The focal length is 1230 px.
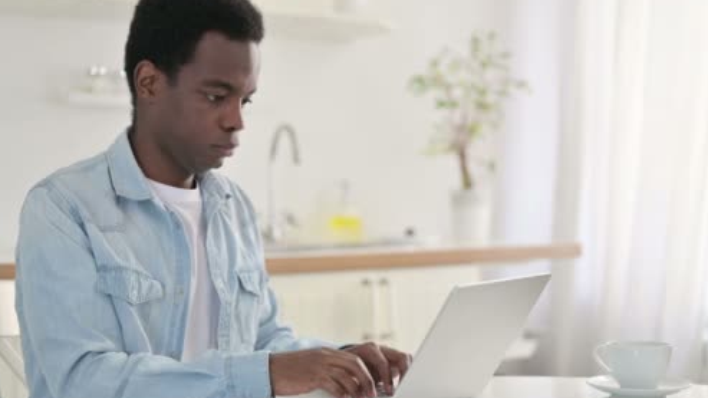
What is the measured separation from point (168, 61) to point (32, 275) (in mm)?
371

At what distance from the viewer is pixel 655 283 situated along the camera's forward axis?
3738 mm

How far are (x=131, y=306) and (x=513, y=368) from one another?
2798 millimetres

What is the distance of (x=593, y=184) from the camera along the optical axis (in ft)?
12.9

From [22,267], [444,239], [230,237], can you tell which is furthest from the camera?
[444,239]

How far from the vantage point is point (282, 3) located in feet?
11.6

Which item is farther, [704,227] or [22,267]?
[704,227]

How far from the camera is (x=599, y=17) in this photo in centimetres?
391

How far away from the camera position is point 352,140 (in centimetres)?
407

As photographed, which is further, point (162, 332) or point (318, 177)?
point (318, 177)

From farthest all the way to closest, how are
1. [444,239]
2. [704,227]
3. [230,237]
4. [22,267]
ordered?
[444,239] > [704,227] > [230,237] > [22,267]

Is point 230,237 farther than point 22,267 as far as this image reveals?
Yes

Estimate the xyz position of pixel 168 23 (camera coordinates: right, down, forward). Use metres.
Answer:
(-0.25, -0.24, 1.69)

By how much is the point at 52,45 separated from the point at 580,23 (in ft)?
5.45

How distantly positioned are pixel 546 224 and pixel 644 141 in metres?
0.58

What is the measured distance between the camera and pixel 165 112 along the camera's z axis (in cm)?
170

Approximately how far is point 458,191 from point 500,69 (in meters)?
0.61

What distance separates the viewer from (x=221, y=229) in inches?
70.5

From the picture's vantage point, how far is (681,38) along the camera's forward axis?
12.0ft

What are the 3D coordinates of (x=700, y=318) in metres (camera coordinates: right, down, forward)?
(1.00, 0.35, 3.59)

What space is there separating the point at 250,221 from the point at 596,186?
2.24m

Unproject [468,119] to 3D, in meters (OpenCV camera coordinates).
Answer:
(0.40, -0.27, 4.25)

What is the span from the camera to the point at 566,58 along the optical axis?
4059 millimetres
